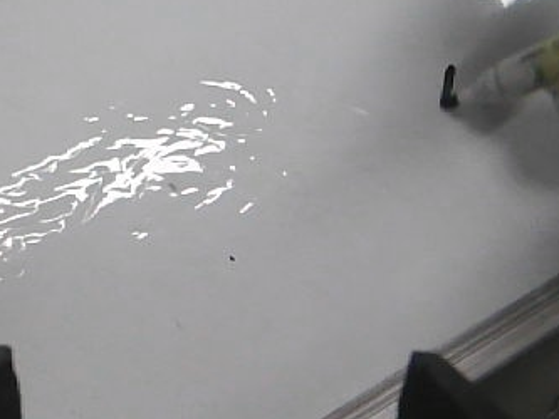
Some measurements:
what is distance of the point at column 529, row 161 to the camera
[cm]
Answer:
Roughly 34.8 cm from the viewpoint.
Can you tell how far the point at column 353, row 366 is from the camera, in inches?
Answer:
About 12.5 in from the camera.
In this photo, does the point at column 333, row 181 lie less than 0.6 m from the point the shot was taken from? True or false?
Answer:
True
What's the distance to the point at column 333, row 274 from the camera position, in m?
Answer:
Looks like 0.313 m.
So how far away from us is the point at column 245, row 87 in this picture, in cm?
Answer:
The depth is 29.5 cm.
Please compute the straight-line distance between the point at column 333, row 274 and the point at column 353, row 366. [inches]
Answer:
My estimate is 1.4 in.
